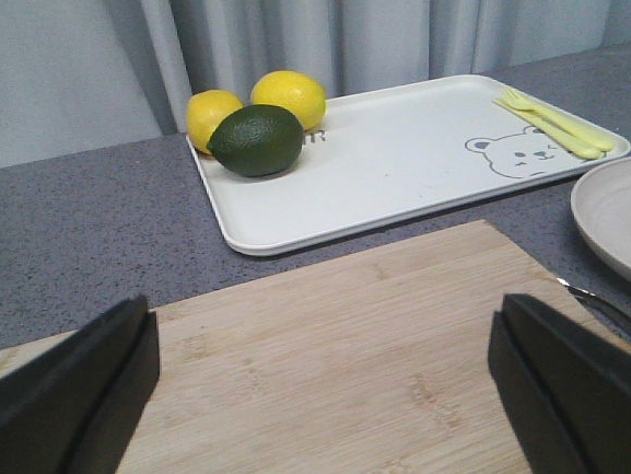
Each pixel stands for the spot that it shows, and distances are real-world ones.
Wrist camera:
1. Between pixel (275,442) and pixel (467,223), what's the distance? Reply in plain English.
The vector from pixel (275,442) to pixel (467,223) has a length of 21.5cm.
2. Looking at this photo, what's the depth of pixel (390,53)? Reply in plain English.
Looking through the camera, pixel (390,53) is about 67.0cm away.
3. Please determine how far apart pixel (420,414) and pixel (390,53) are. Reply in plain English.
From pixel (420,414) to pixel (390,53) it is 51.9cm.
